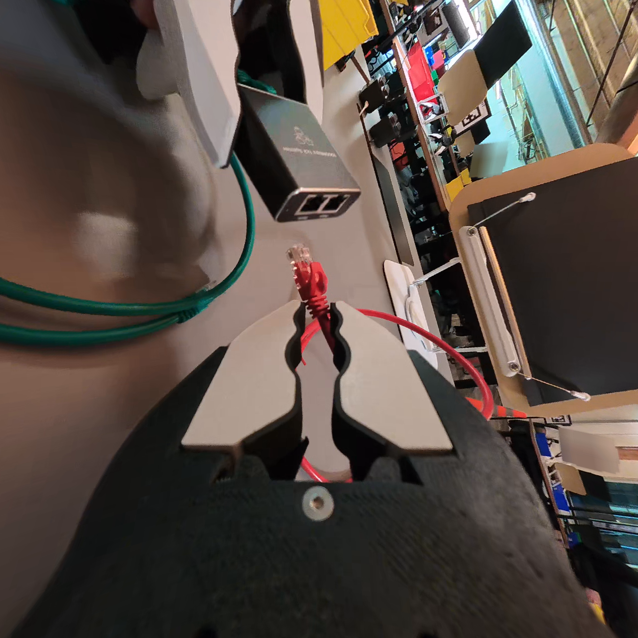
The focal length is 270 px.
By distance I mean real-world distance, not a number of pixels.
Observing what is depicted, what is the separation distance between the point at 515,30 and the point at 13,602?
2.278 metres

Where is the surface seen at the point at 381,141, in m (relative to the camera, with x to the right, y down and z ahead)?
(0.145, -0.413, 0.621)

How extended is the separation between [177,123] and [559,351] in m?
0.482

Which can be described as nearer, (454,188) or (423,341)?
(423,341)

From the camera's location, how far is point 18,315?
111 millimetres

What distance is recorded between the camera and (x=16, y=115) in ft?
0.416

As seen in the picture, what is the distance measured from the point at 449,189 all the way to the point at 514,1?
0.890 metres

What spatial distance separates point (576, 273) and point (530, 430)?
14.334ft

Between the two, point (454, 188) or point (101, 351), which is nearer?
point (101, 351)

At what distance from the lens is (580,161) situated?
363 mm

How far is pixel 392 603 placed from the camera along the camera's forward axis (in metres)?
0.040

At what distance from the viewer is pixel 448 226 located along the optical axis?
185.5 centimetres

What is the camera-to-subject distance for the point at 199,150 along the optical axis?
21.0 cm

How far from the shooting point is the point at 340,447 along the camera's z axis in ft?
0.255

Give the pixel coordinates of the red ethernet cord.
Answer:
(310, 281)

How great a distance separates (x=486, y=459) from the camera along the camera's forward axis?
0.063 metres

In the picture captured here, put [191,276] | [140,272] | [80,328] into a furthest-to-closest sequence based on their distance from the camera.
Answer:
[191,276] → [140,272] → [80,328]

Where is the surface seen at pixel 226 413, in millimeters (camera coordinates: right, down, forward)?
(-25, 25, 72)
